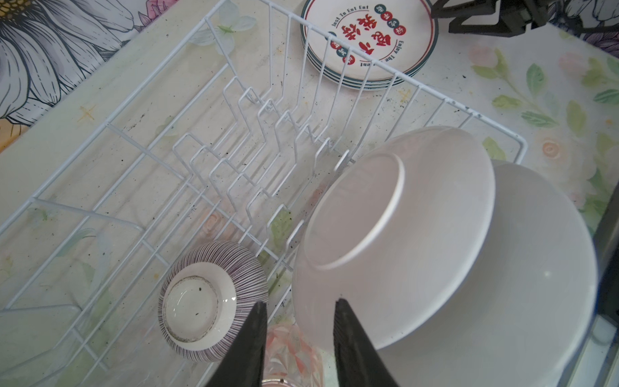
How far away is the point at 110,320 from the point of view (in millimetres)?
271

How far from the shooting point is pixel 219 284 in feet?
0.690

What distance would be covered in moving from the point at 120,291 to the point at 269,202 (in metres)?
0.208

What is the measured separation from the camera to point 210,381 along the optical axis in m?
0.061

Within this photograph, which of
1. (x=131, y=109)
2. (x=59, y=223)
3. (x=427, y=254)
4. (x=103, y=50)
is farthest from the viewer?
(x=103, y=50)

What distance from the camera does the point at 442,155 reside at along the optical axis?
0.150m

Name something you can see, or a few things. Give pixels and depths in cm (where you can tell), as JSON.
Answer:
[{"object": "bowl", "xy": [214, 297], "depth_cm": 20.4}, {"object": "pink tumbler", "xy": [290, 355]}, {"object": "rack", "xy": [521, 142]}]

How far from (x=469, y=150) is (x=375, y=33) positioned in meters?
0.283

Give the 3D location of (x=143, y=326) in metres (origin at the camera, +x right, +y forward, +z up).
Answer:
(-0.197, 0.269, -0.148)

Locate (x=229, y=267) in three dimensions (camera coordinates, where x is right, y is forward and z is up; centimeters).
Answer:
(-7.8, 22.2, -6.7)

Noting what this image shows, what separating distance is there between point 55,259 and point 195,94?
27.8 centimetres

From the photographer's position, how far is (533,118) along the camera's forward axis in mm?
333

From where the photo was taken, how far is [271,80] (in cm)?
34.4

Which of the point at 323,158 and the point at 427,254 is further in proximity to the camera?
the point at 323,158

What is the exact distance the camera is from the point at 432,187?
141 mm

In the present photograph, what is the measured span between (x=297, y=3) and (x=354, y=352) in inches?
18.63

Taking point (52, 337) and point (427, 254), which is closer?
point (427, 254)

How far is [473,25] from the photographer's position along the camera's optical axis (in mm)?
320
